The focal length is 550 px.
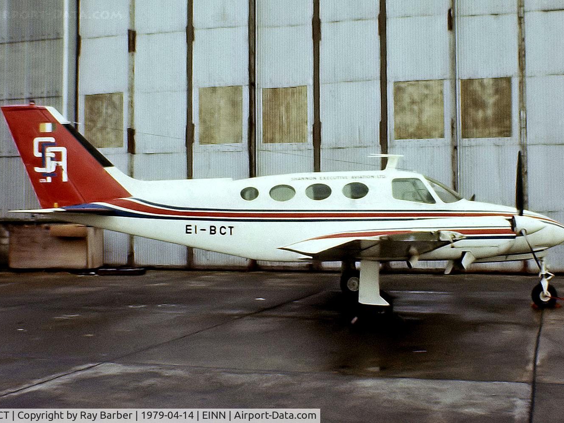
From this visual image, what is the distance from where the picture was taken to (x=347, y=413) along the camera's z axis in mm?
5046

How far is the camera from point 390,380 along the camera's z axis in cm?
608

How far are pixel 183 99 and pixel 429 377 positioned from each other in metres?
15.8

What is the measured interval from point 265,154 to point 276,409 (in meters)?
14.5

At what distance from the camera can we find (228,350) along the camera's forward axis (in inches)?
300

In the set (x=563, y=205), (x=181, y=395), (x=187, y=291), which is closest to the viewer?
(x=181, y=395)

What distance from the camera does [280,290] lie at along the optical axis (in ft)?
45.7

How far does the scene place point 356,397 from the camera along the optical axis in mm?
5528

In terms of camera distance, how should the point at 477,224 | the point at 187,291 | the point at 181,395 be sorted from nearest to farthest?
the point at 181,395 → the point at 477,224 → the point at 187,291

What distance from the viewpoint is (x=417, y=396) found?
18.1 feet

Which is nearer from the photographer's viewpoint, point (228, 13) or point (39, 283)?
point (39, 283)

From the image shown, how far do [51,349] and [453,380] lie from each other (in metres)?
5.44

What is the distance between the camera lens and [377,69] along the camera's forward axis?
1836 cm

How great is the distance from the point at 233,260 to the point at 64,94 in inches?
348

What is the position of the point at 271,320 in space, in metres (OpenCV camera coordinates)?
(-0.18, 1.93, 9.82)

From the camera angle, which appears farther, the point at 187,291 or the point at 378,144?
the point at 378,144

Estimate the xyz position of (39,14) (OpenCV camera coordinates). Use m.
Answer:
(-9.08, -7.38, 20.86)

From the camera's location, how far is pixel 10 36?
21118 millimetres

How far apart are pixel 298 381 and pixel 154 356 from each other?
2273 mm

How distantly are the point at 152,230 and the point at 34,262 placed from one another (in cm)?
977

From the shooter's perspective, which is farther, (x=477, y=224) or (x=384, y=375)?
(x=477, y=224)

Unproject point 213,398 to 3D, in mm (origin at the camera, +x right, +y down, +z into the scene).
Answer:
(-686, 1861, 5523)

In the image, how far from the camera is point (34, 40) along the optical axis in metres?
20.9
